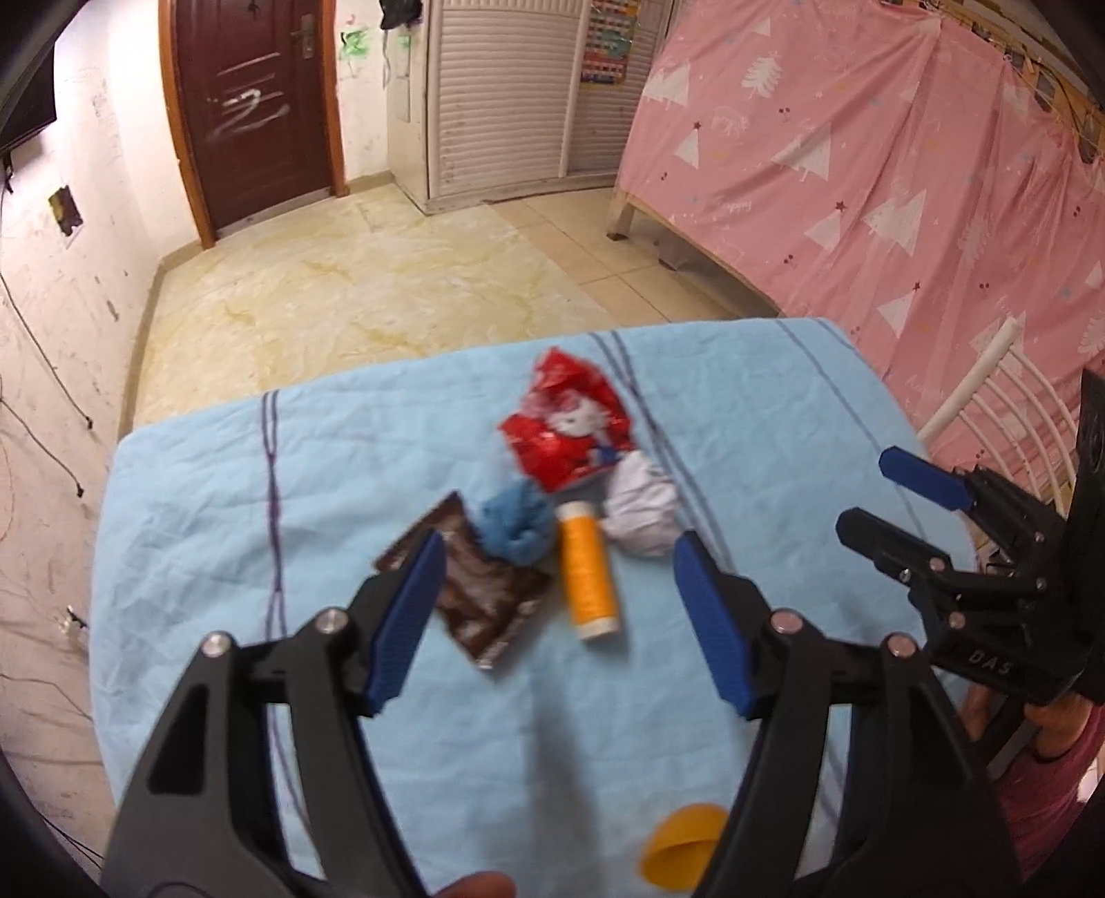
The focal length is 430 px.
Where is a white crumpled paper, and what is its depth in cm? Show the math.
Position in the image: (641, 506)
Edge pixels: (639, 557), (647, 457)
Size in pixels = √((647 − 639)² + (557 − 457)²) = 100 px
Real size ≈ 4.4 cm
Distance from the camera = focal length × real size / size in pixels = 430 × 4.4 / 100 = 18.9 cm
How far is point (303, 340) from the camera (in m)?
1.247
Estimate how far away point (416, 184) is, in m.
1.720
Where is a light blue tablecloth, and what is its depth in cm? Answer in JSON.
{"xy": [332, 469], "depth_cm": 18.6}
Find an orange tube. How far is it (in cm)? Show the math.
Position in the image: (586, 569)
Edge pixels: (561, 576), (609, 564)
Size in pixels = √((609 − 561)² + (576 − 564)²) = 49 px
Real size ≈ 2.0 cm
Distance from the camera = focal length × real size / size in pixels = 430 × 2.0 / 49 = 17.6 cm
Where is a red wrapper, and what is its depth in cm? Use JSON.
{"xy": [570, 431], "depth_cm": 18.0}
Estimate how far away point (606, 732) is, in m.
0.137
